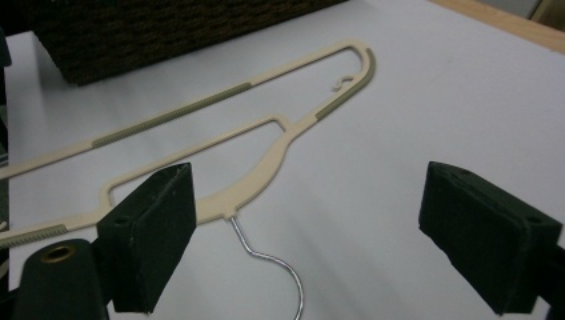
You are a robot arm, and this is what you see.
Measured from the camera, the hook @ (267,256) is 175 mm away.
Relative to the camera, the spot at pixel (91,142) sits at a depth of 245 mm.
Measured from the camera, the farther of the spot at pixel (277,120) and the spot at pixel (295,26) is the spot at pixel (295,26).
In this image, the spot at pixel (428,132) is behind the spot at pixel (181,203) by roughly 146 mm.
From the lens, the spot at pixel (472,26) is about 338 mm away.
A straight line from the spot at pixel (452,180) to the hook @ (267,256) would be 120 mm long.
